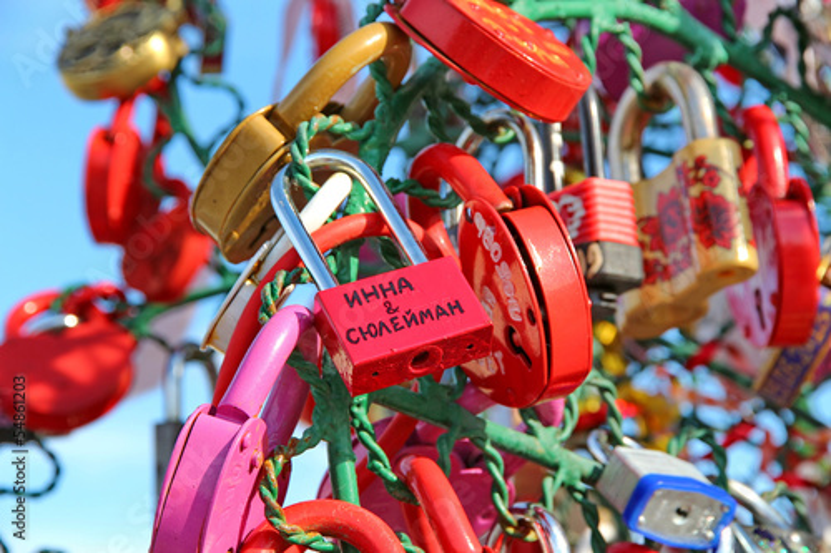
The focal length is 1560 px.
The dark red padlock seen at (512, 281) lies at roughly 44.2 cm from the camera.
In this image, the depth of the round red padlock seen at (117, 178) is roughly 86.4 cm.
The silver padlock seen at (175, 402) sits 68.3 cm from the camera.
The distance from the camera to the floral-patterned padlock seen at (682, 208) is 54.6 cm.
